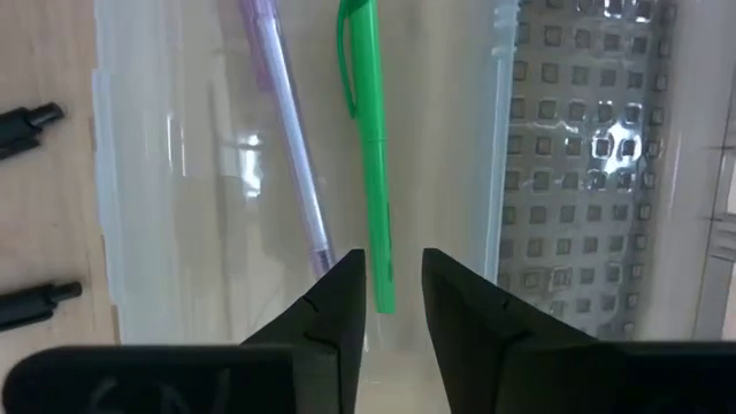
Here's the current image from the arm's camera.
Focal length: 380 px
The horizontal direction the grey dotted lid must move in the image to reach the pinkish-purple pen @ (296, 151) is left.
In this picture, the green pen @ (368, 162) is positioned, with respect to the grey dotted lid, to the left.
